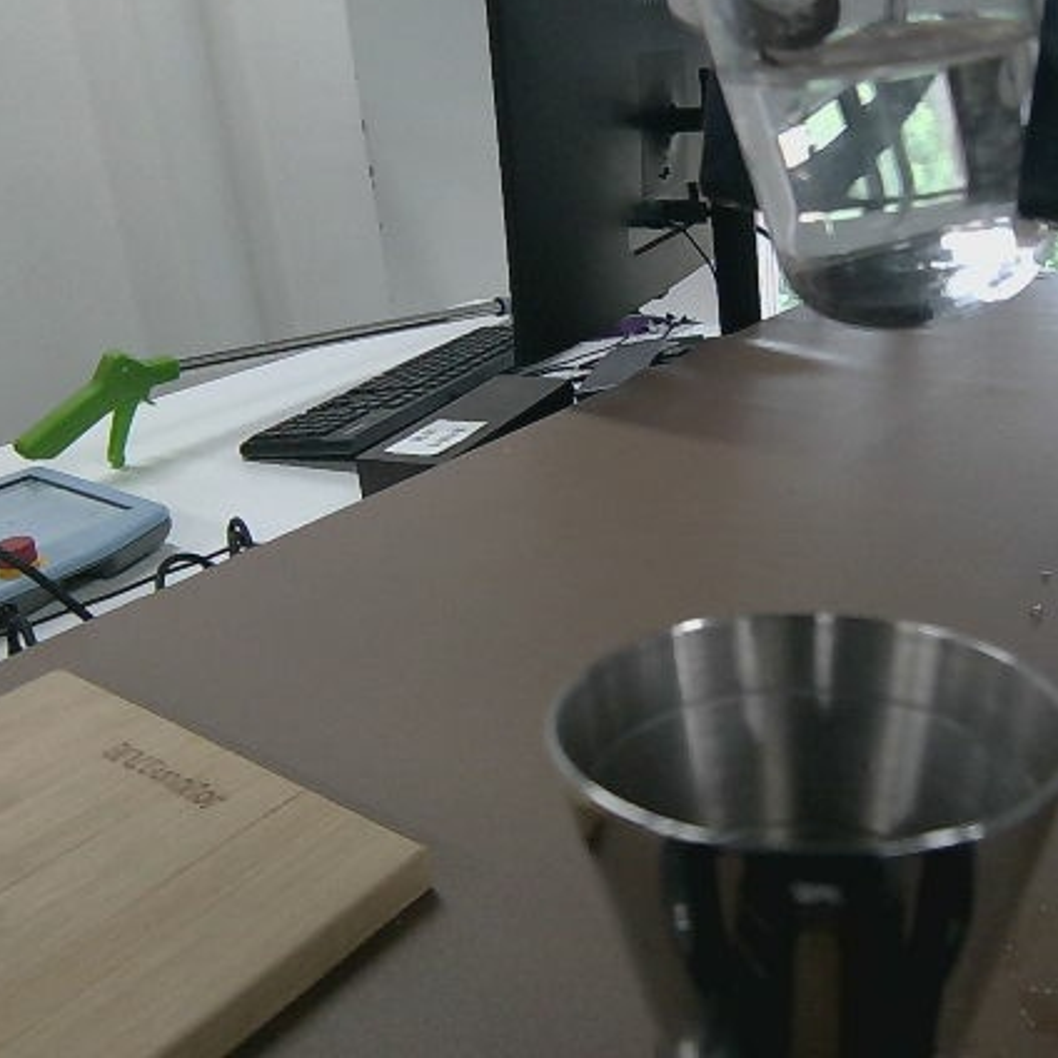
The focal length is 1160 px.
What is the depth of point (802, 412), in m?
0.850
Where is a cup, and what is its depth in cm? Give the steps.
Pixel: (874, 73)
Edges: (728, 97), (1029, 87)
Span in pixels = √((1029 − 728)² + (97 − 87)²) = 301 px
Physical span ≈ 3.8 cm
Distance from the camera = focal length × physical span ÷ span in pixels = 1160 × 3.8 ÷ 301 = 14.6 cm
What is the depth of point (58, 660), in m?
0.563
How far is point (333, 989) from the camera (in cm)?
35.7
